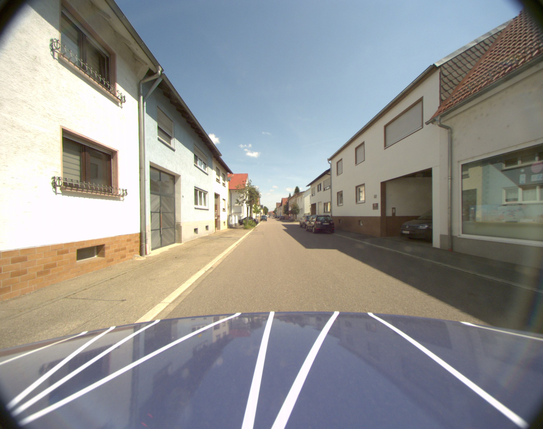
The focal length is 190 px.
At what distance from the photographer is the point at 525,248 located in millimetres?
5159

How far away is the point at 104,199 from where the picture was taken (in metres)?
5.20

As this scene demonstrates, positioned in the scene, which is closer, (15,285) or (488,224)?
(15,285)

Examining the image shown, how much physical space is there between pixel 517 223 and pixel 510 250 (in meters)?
0.89

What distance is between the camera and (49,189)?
13.1 ft

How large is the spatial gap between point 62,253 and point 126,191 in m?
2.52

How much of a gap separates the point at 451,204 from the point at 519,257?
2.42 m

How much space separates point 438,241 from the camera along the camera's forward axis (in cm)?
772

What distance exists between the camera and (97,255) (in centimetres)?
517

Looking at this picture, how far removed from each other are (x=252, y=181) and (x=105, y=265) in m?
18.4

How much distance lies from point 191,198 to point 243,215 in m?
22.6

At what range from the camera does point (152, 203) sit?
8.08 meters

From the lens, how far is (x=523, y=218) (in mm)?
5601

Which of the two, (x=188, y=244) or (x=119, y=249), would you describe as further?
(x=188, y=244)

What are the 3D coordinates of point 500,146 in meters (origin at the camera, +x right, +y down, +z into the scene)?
(6.75, -2.08, 5.65)

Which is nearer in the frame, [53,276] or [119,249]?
[53,276]

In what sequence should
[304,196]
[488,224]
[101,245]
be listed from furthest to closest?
[304,196] > [488,224] > [101,245]

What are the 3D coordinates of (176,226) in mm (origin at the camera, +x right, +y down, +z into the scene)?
(-4978, 514, 9917)

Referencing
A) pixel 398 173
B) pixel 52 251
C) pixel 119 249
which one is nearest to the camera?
pixel 52 251

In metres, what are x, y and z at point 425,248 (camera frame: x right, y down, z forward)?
(6.76, 1.41, 8.43)

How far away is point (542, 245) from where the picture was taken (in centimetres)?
488

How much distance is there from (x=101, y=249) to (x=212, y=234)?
10408mm

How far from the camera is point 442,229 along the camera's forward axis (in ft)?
24.7
